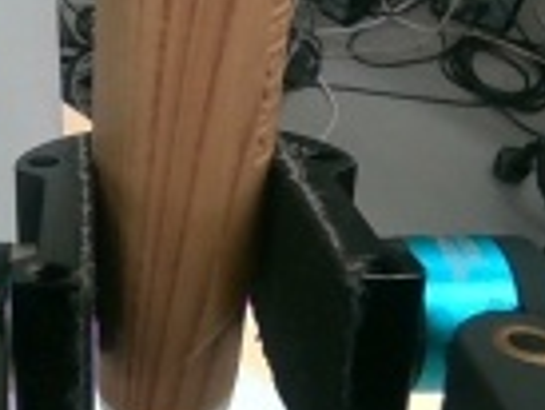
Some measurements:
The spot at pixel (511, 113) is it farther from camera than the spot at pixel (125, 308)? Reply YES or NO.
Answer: YES
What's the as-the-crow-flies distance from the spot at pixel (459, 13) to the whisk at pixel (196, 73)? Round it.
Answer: About 177 centimetres
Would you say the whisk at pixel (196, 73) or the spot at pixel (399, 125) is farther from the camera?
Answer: The spot at pixel (399, 125)
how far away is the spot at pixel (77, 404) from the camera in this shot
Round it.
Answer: About 8 centimetres
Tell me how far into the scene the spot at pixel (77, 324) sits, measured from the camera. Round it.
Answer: About 7 centimetres
